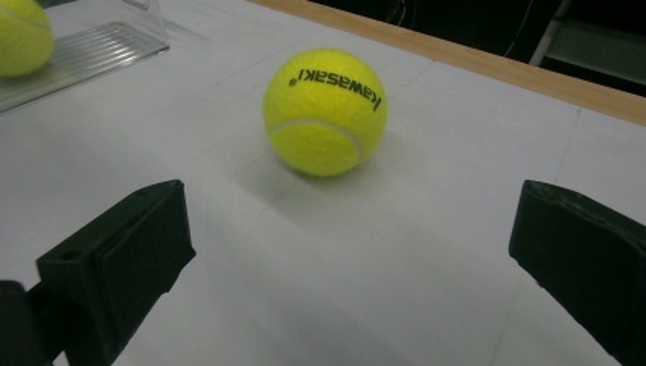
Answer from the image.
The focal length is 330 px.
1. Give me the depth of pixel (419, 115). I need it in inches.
9.4 in
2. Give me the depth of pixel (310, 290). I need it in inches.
5.7 in
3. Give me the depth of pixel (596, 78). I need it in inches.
48.1 in
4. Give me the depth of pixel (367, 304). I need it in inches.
5.5 in
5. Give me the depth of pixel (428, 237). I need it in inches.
6.5 in
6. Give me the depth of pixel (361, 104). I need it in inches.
6.0 in
